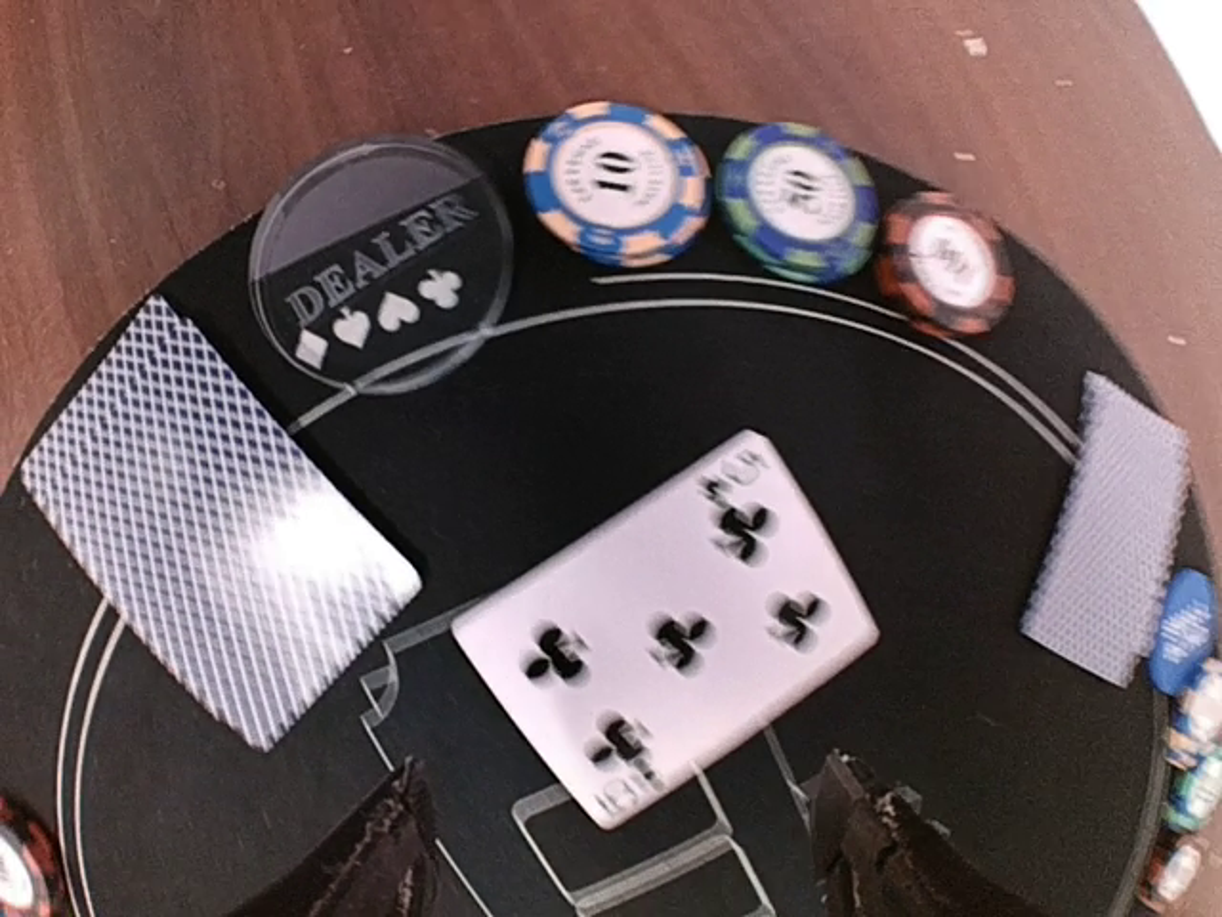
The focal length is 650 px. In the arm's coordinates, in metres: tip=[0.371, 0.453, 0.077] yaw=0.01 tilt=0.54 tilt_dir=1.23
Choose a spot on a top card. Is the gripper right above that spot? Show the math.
Top card: pixel (673, 631)
Where the gripper would land: (586, 708)
Error right in the picture ~ 0.020 m
Error up in the picture ~ 0.018 m
Picture right, in the arm's axes = (cos(yaw), sin(yaw)) = (cos(0.01), sin(0.01)) = (1.000, 0.010)
Picture up, in the arm's axes = (-sin(yaw), cos(yaw)) = (-0.010, 1.000)
Move = error right * picture right + error up * picture up = 0.020 * (1.000, 0.010) + 0.018 * (-0.010, 1.000) = (0.020, 0.018) m
New position = tip + move = (0.371, 0.453) + (0.020, 0.018) = (0.391, 0.471) m
Distance to move = sqrt(0.020**2 + 0.018**2) = 0.027 m
Lined up (within 0.02 m)? 0.027 >= 0.02, so no
